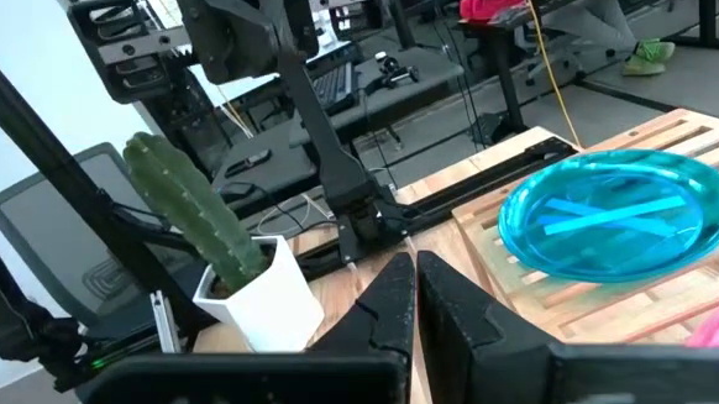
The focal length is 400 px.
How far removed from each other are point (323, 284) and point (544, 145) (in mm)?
481

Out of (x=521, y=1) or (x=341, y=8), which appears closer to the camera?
(x=341, y=8)

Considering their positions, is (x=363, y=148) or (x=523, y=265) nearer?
(x=523, y=265)

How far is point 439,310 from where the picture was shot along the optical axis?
0.07 m

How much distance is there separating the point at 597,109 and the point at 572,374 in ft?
9.91

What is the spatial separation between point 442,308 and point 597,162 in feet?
1.13

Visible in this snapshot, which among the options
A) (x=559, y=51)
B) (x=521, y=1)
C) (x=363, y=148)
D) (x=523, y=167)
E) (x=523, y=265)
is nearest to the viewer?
(x=523, y=265)

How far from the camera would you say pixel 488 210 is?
1.275ft

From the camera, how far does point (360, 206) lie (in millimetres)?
690

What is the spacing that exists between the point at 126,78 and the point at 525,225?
30.9 centimetres

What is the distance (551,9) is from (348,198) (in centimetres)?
205.3

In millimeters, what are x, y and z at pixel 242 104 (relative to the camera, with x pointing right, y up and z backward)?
(-927, 781, -3227)

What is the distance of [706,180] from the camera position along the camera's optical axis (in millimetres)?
275

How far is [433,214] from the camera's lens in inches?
28.43

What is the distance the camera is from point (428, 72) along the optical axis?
1.02 m

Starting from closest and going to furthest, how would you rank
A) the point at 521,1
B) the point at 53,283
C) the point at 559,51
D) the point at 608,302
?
the point at 608,302 < the point at 53,283 < the point at 521,1 < the point at 559,51

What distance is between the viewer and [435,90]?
38.25 inches

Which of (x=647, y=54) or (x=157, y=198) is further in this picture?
(x=647, y=54)

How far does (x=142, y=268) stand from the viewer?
26.60 inches

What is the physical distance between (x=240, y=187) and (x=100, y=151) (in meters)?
0.84

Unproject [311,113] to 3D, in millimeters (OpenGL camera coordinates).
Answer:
(-73, 139, -628)

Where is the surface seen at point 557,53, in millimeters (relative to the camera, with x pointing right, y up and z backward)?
(1558, 1163, -3049)

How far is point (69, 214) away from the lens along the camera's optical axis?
157.3 cm
